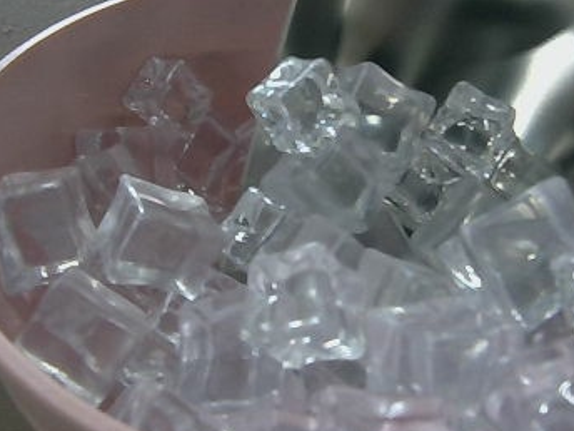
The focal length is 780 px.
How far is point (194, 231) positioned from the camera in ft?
0.590

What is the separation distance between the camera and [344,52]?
0.658 ft

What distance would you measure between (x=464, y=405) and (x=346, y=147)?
0.209 ft

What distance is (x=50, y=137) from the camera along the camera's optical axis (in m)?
0.222

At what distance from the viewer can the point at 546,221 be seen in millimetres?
161

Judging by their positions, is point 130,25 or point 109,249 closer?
point 109,249

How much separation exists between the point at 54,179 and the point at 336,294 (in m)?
0.084

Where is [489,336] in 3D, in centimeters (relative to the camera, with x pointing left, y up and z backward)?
(-4.0, -2.4, -15.3)

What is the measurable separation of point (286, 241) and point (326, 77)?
0.042 metres

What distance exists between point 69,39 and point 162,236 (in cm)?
7.5

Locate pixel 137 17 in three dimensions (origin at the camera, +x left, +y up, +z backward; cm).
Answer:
(4.5, 6.0, -23.2)

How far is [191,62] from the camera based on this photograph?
24.6cm

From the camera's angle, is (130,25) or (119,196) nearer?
(119,196)

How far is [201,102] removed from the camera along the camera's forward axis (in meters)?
0.243

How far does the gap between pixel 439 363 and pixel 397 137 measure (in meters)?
0.056

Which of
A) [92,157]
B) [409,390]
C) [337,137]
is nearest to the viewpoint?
[409,390]

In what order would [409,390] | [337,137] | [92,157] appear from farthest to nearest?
[92,157] → [337,137] → [409,390]

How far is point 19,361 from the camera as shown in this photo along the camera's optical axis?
0.468 feet

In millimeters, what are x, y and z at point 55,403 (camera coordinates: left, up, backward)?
(39, -32, -135)

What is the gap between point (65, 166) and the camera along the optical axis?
0.223 metres

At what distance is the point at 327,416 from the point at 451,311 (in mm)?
32

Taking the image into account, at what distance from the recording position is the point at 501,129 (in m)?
0.184

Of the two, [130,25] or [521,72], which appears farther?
[130,25]
